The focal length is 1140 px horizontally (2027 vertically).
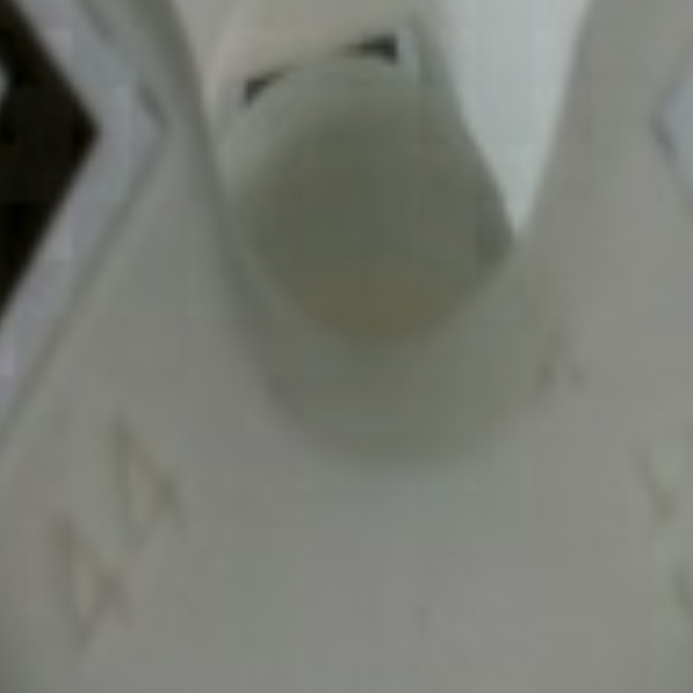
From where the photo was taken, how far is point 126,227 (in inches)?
2.51

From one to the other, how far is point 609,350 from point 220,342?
0.074ft

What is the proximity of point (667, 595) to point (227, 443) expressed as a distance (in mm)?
27

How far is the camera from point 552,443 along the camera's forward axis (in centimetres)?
6.8

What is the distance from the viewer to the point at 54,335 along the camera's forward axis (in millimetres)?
65

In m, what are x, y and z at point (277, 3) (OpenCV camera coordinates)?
(-0.010, -0.029, 0.168)

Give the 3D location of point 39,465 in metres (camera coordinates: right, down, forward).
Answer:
(-0.018, 0.004, 0.067)

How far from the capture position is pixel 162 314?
2.56 inches

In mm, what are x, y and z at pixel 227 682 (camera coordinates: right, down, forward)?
(-7, 12, 71)

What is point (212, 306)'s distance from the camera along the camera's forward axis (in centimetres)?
6.5

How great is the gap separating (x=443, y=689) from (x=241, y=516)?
0.56 inches

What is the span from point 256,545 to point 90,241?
14mm

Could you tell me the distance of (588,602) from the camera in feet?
0.23

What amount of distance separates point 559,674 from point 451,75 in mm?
115

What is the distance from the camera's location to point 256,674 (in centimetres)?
7.1

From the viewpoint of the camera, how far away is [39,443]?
66mm

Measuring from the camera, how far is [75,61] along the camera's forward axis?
0.06 metres
